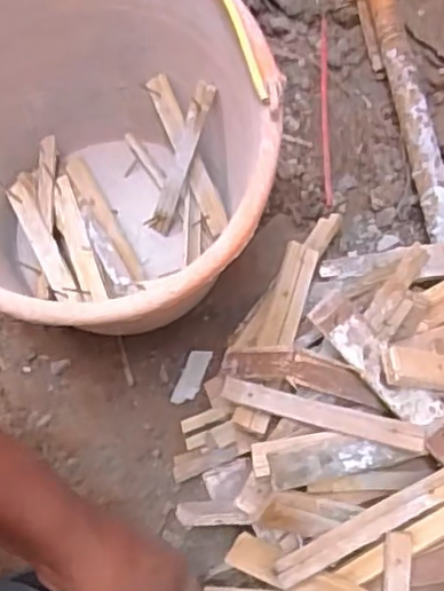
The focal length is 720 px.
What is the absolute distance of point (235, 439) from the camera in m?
0.62

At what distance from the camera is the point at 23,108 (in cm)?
68.9

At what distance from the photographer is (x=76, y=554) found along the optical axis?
0.40 meters

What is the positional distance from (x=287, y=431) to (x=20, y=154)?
1.249ft

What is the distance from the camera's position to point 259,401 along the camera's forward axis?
0.57 meters

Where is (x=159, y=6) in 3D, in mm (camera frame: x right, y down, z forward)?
(-51, -238, 615)

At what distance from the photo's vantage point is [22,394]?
0.69 meters

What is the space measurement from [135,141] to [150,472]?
0.34 metres

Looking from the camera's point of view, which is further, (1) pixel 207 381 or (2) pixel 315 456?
(1) pixel 207 381

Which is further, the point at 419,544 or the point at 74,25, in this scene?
the point at 74,25

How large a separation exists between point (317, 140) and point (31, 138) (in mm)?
309

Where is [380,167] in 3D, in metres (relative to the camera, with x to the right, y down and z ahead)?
(0.174, -0.138, 0.791)

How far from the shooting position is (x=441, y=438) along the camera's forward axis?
1.756ft

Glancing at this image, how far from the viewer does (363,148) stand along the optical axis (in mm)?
801

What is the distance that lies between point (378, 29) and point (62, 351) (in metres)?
0.52

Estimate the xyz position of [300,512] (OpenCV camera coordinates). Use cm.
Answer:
(6.0, 16.5, 53.3)

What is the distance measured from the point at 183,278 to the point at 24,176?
0.31 m

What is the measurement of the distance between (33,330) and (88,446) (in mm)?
126

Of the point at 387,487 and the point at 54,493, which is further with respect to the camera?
the point at 387,487

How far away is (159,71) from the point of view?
2.222 feet

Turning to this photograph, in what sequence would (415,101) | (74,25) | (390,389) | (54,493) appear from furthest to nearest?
(415,101) > (74,25) > (390,389) > (54,493)

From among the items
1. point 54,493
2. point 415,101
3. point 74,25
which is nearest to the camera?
point 54,493

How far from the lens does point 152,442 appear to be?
650 millimetres
